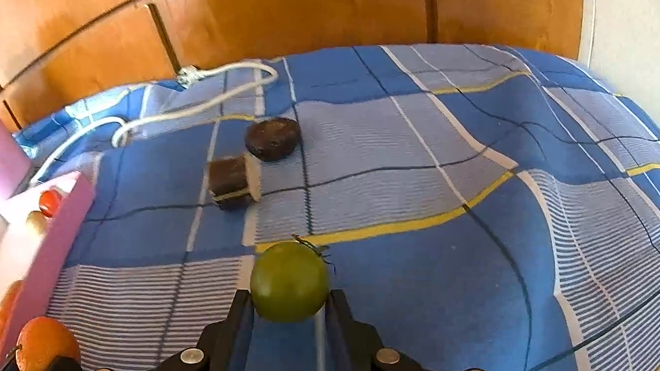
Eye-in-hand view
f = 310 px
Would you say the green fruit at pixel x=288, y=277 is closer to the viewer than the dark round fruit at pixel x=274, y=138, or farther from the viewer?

closer

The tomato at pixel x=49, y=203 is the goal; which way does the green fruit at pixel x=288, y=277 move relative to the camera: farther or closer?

farther

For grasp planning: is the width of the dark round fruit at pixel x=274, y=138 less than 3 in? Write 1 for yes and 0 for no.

1

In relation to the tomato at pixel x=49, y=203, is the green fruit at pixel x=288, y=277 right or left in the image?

right

